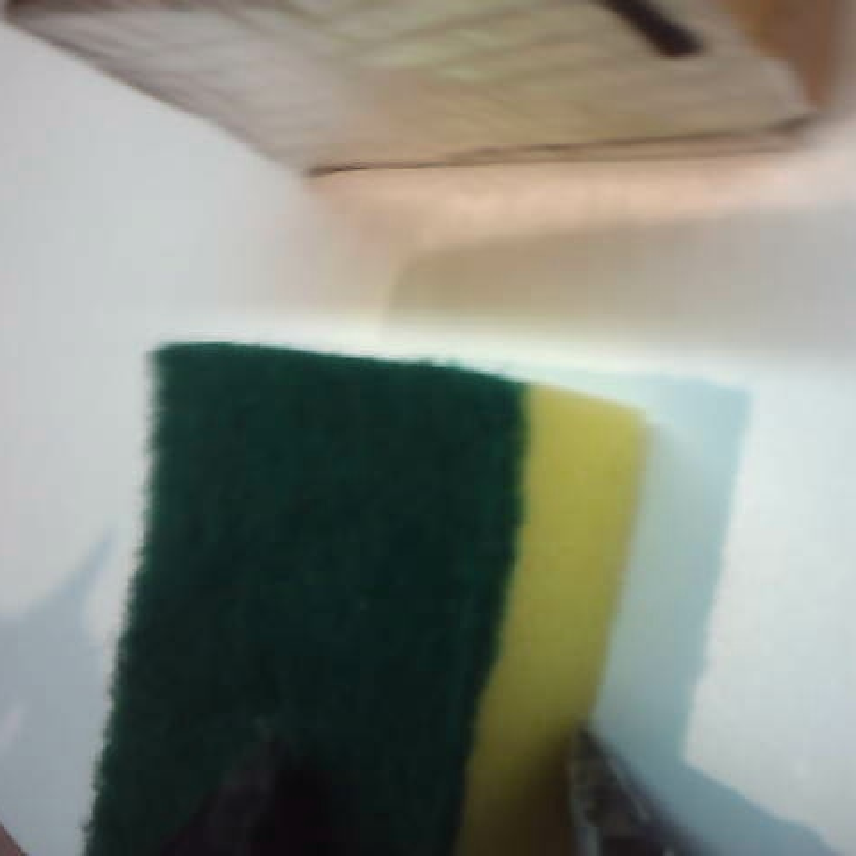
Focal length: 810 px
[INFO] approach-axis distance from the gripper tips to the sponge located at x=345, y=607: 0.5 centimetres
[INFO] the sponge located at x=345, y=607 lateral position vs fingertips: 1.0 centimetres to the left
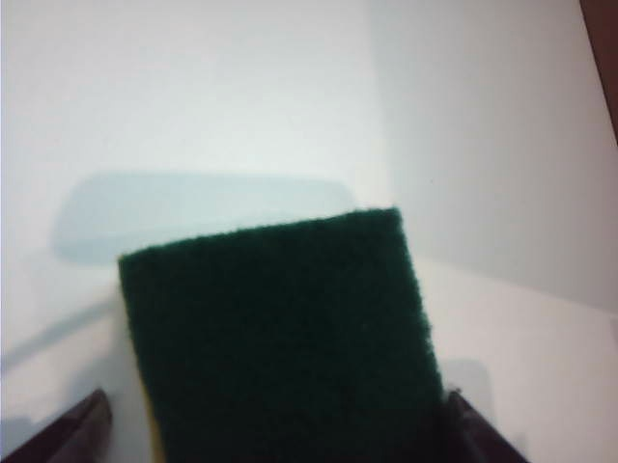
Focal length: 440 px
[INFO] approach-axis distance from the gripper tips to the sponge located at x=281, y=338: 0.9 centimetres
